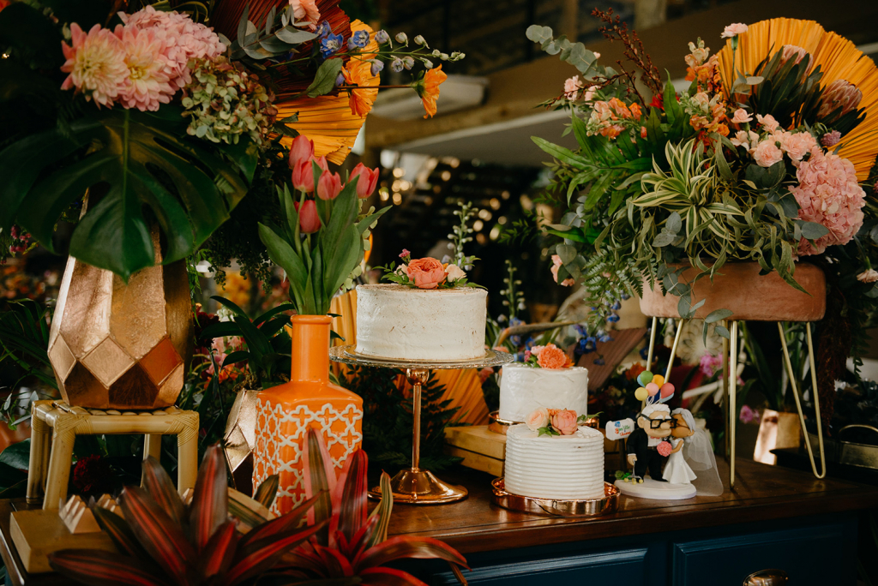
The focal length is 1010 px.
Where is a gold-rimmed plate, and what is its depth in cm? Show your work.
Position in the image: (556, 504)
Edge pixels: (491, 499), (618, 506)
Apparent size = sqrt((618 - 491)**2 + (506 - 499)**2) = 127 px
Physical size ~ 18.8 cm
Distance = focal length * physical size / apparent size = 1010 * 18.8 / 127 = 149.5 cm
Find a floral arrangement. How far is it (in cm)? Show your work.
Position in the image: (321, 228)
Edge pixels: (312, 314), (314, 144)
Apparent size = sqrt((314 - 312)**2 + (314 - 144)**2) = 170 px
Physical size ~ 22.6 cm
Distance = focal length * physical size / apparent size = 1010 * 22.6 / 170 = 134.3 cm
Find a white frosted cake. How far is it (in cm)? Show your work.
Position in the image: (421, 322)
Edge pixels: (357, 319), (484, 325)
Apparent size = sqrt((484 - 357)**2 + (325 - 319)**2) = 127 px
Physical size ~ 19.8 cm
Distance = focal length * physical size / apparent size = 1010 * 19.8 / 127 = 157.5 cm
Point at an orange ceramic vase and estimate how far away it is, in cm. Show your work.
Position in the image: (303, 414)
Edge pixels: (281, 512), (327, 316)
Apparent size = sqrt((327 - 281)**2 + (512 - 316)**2) = 201 px
Physical size ~ 26.4 cm
Distance = focal length * physical size / apparent size = 1010 * 26.4 / 201 = 132.7 cm
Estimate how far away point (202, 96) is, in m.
1.242
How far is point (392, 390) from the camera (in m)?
1.760
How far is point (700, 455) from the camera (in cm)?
167.4
